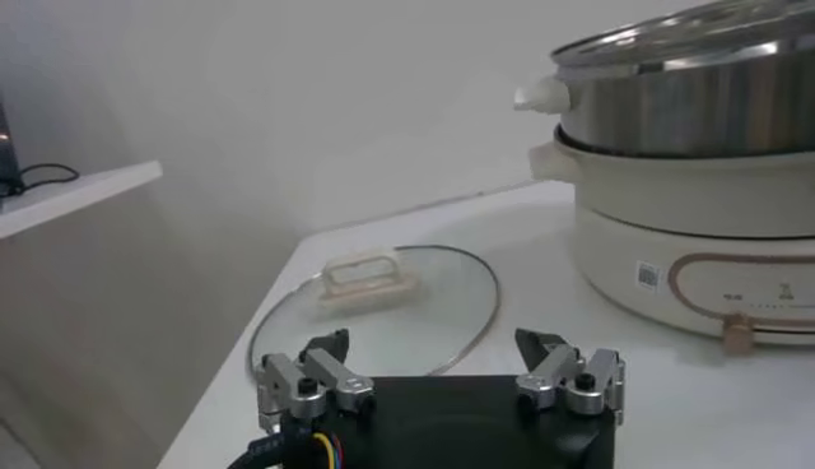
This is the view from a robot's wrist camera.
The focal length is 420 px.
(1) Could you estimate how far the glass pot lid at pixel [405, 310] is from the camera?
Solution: I'd estimate 0.459m.
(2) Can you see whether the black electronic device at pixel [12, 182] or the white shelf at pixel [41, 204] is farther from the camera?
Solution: The black electronic device is further.
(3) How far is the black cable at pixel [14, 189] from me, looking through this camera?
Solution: That's 0.543m.
